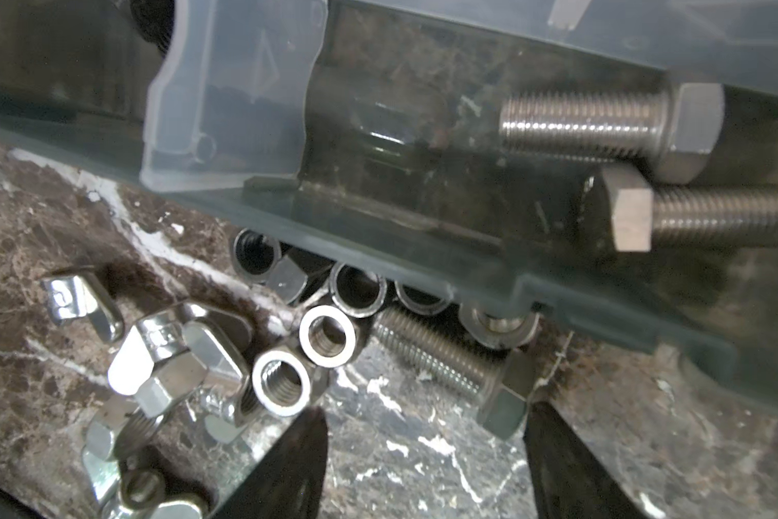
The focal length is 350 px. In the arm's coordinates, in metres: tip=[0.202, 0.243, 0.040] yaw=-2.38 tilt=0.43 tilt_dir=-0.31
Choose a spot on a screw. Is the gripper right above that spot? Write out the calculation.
Screw: pixel (662, 127)
Going straight down, the gripper lands at: (441, 368)
Error right in the picture ≈ 0.058 m
Error up in the picture ≈ 0.074 m
Picture right, in the arm's axes = (cos(yaw), sin(yaw)) = (cos(-2.38), sin(-2.38)) = (-0.724, -0.690)
Picture up, in the arm's axes = (-sin(yaw), cos(yaw)) = (0.690, -0.724)
Move = error right * picture right + error up * picture up = 0.058 * (-0.724, -0.690) + 0.074 * (0.690, -0.724) = (0.009, -0.094) m
Goal = tip + move = (0.202, 0.243) + (0.009, -0.094) = (0.211, 0.149) m
Distance to move = sqrt(0.009^2 + (-0.094)^2) = 0.094 m
Lined up (within 0.02 m)? 0.094 >= 0.02, so no
